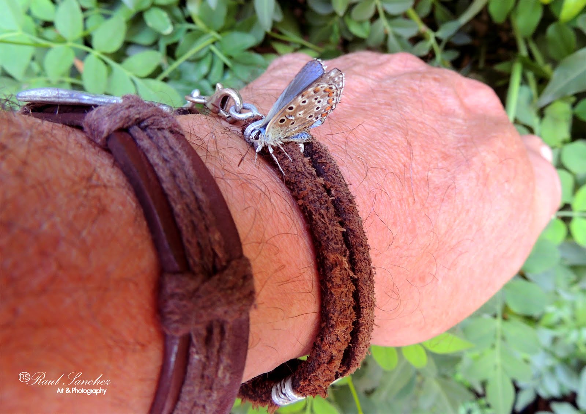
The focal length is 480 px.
Please report the distance between the lens and the brown leather bracelet located at (179, 248). [inches]
Roughly 3.6 inches.
Estimate the camera's range to point (322, 207). [inches]
Roughly 4.7 inches.
Which one is more in the foreground, point (55, 104) or point (133, 270)?
Point (133, 270).
Could you work out the distance between the brown leather bracelet located at (179, 248) and point (133, 270)? [inches]
Roughly 0.4 inches.
Work out how far point (55, 104) is from point (322, 207). [inches]
Roughly 3.0 inches.
Say the depth of point (283, 231). [inches]
Roughly 4.6 inches.
